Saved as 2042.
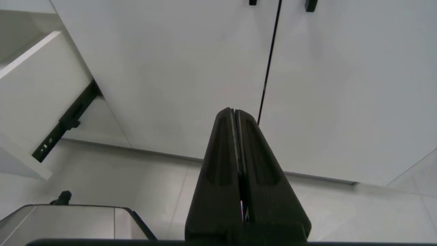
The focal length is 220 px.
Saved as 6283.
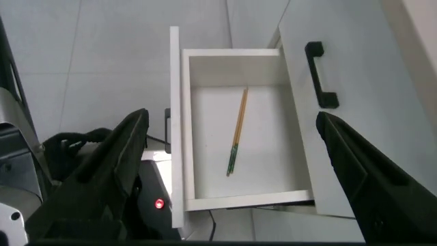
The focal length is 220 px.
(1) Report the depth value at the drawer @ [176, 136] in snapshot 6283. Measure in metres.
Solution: 0.386 meters
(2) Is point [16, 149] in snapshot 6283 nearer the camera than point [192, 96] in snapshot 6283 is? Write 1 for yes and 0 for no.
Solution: 1
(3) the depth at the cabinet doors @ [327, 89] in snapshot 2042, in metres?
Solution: 0.404 meters
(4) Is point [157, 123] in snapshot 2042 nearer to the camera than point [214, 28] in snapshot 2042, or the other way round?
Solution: point [214, 28] in snapshot 2042
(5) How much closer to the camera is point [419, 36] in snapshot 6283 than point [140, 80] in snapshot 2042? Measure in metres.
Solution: 0.278 meters
